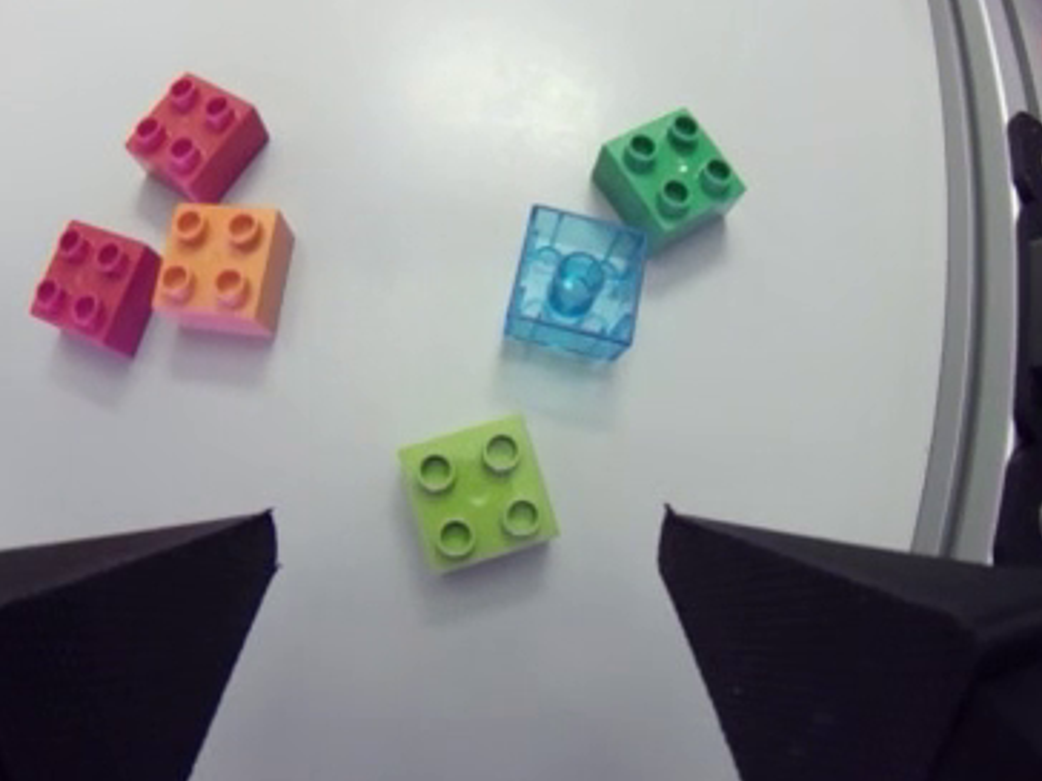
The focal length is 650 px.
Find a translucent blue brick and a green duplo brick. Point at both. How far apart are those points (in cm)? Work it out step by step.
Translucent blue brick: at (571, 313), depth ≈ 16.0 cm
Green duplo brick: at (470, 470), depth ≈ 15.2 cm
Difference across the image ≈ 4.5 cm
Depth difference = 16.0 - 15.2 = 0.8 cm
Total distance = sqrt(difference across the image^2 + depth difference^2) = sqrt(4.5^2 + 0.8^2) = 4.6 cm
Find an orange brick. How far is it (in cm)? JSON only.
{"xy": [227, 247], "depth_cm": 16.5}
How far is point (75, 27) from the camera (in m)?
0.207
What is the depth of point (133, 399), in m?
0.175
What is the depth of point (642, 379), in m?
0.177
